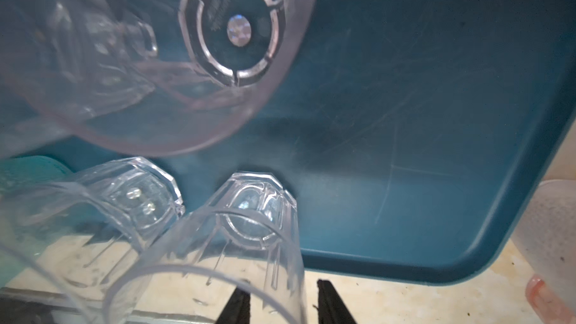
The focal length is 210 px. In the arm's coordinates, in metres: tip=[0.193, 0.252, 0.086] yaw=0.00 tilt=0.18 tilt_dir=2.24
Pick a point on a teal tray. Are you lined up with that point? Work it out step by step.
Teal tray: at (404, 123)
Going straight down, the gripper lands at: (292, 221)
Gap right in the picture ≈ 0.069 m
Gap up in the picture ≈ 0.066 m
Picture right, in the arm's axes = (cos(yaw), sin(yaw)) = (cos(0.00), sin(0.00)) = (1.000, 0.000)
Picture up, in the arm's axes = (-sin(yaw), cos(yaw)) = (0.000, 1.000)
Move = gap right * picture right + gap up * picture up = 0.069 * (1.000, 0.000) + 0.066 * (0.000, 1.000) = (0.069, 0.066) m
New position = tip + move = (0.193, 0.252) + (0.069, 0.066) = (0.262, 0.318) m
Distance to move = sqrt(0.069^2 + 0.066^2) = 0.095 m
Lined up (within 0.02 m)? 0.095 >= 0.02, so no
